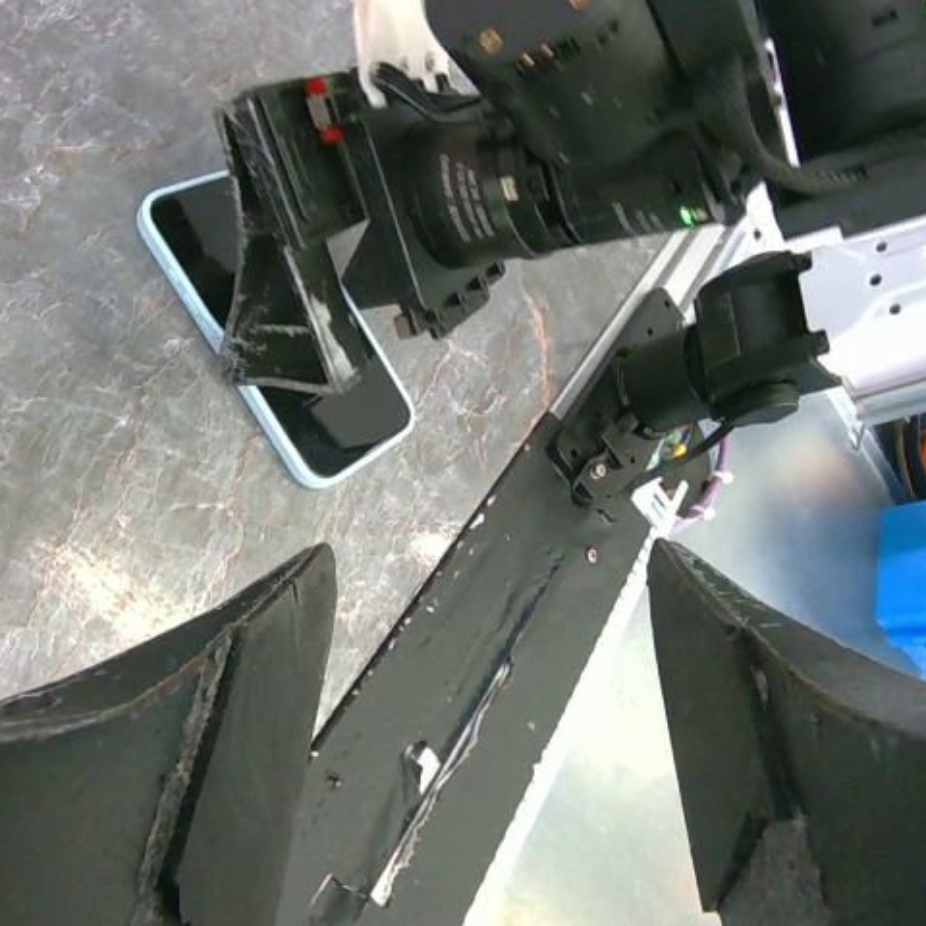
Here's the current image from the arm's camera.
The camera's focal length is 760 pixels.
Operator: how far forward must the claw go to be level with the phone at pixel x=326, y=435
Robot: 0.160 meters
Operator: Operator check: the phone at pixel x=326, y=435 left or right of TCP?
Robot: left
